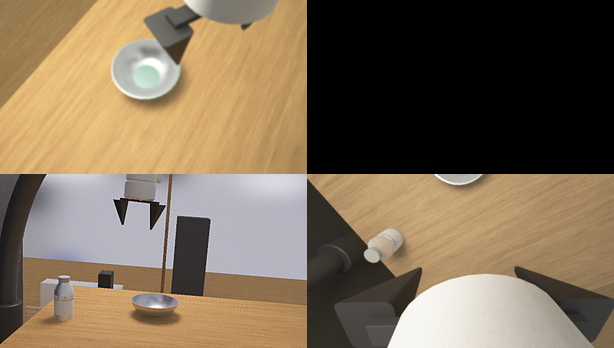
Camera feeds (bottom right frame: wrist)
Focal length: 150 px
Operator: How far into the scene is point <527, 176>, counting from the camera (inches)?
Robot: 13.2 inches
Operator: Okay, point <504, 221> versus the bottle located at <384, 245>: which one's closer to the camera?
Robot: The bottle located at <384, 245>
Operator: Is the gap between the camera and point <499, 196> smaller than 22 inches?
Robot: Yes
